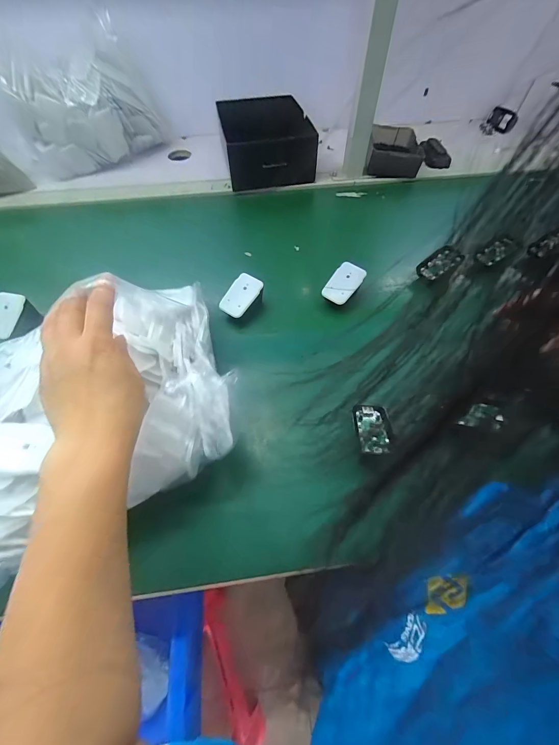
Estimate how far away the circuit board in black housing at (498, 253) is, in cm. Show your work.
Opposite edges: (477, 263), (513, 239)
Actual size ~ 7.4 cm
Apparent size = sqrt((513 - 477)**2 + (263 - 239)**2) = 43 px
Focal length ~ 300 px
Depth = focal length * actual size / apparent size = 300 * 7.4 / 43 = 51.6 cm
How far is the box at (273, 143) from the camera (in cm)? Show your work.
Opposite edges: (222, 135), (318, 135)
Actual size ~ 21.6 cm
Apparent size = 318 - 222 = 96 px
Depth = focal length * actual size / apparent size = 300 * 21.6 / 96 = 67.5 cm
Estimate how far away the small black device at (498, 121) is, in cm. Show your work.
Opposite edges: (490, 113), (514, 127)
Actual size ~ 7.3 cm
Apparent size = sqrt((514 - 490)**2 + (127 - 113)**2) = 28 px
Depth = focal length * actual size / apparent size = 300 * 7.3 / 28 = 78.2 cm
